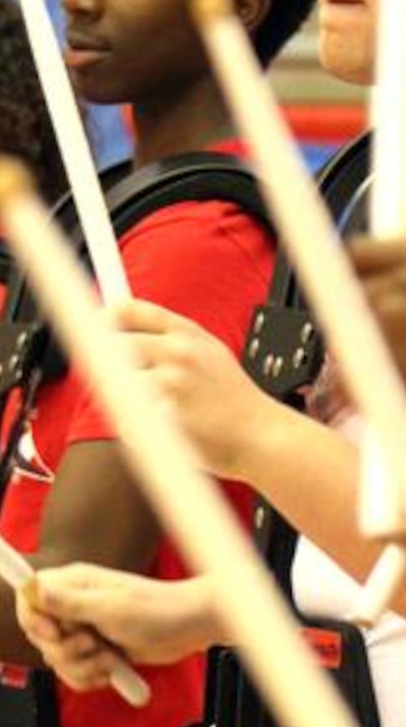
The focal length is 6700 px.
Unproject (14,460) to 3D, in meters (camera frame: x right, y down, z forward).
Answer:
(-0.16, 0.08, 5.76)

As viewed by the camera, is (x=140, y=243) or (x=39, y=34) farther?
(x=140, y=243)

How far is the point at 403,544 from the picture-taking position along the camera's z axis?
260cm

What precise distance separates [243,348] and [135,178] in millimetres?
699

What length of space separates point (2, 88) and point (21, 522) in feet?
6.63

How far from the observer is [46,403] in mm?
5766

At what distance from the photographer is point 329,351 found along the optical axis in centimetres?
473

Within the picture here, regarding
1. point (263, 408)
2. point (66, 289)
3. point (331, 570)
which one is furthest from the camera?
point (331, 570)

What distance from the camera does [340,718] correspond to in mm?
2072

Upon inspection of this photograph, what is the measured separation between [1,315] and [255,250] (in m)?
0.45

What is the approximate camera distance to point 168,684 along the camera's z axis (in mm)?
5566

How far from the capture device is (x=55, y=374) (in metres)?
5.74

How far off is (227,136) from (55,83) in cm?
209

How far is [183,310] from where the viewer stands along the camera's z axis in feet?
17.6

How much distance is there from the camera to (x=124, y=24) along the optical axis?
6.29 metres

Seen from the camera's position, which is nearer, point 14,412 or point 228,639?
point 228,639

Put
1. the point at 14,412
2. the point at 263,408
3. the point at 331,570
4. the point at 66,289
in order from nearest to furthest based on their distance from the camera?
1. the point at 66,289
2. the point at 263,408
3. the point at 331,570
4. the point at 14,412

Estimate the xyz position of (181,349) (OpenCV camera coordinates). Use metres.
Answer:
(-0.01, -0.01, 3.62)

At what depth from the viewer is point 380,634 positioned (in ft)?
14.7

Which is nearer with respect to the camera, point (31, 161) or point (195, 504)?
point (195, 504)

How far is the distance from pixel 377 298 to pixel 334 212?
8.11 ft

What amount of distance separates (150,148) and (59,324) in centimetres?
417

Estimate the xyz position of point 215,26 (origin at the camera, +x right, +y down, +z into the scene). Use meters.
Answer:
(0.00, -0.11, 2.22)
